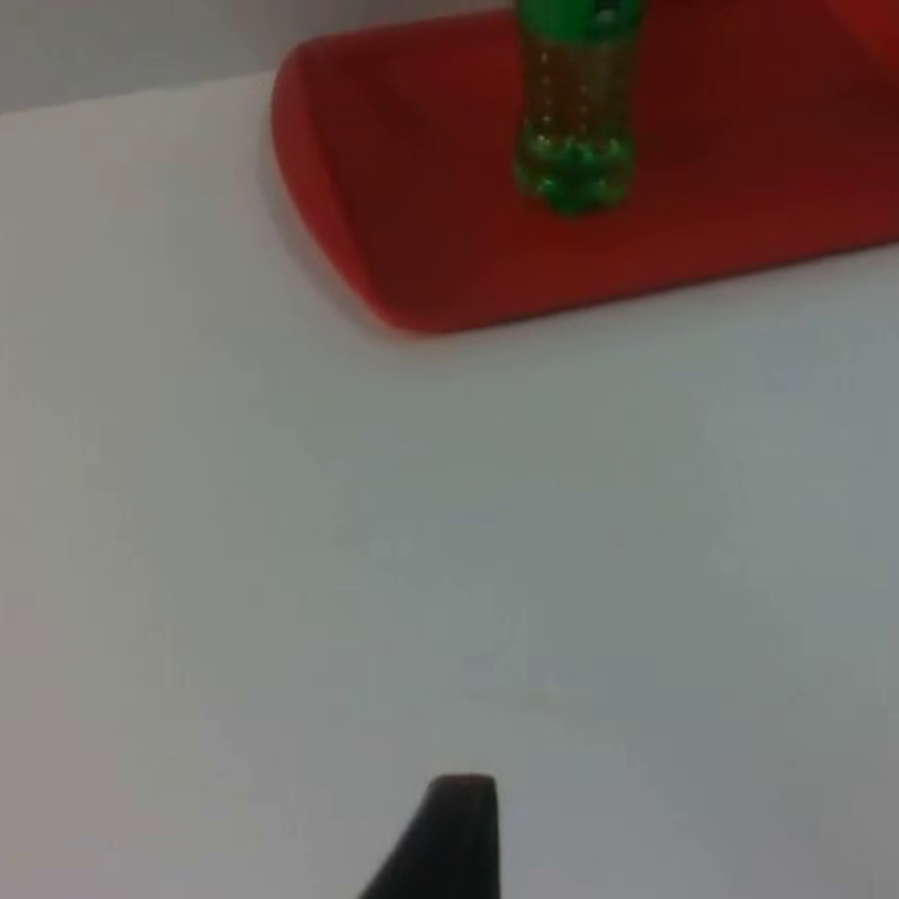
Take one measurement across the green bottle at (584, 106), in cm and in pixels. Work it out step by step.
Physical size ≈ 5.0 cm
Edges: (526, 106), (630, 107)
Size in the image = sqrt((630 - 526)^2 + (107 - 106)^2) = 104 px
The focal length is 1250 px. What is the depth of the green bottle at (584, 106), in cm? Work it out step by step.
Distance from the camera = focal length * physical size / size in the image = 1250 * 5.0 / 104 = 60.1 cm
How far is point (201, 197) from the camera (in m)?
0.65
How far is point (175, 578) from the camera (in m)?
0.49
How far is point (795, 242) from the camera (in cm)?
61.9
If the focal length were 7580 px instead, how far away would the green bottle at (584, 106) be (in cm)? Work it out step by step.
Distance from the camera = focal length * physical size / size in the image = 7580 * 5.0 / 104 = 364.4 cm
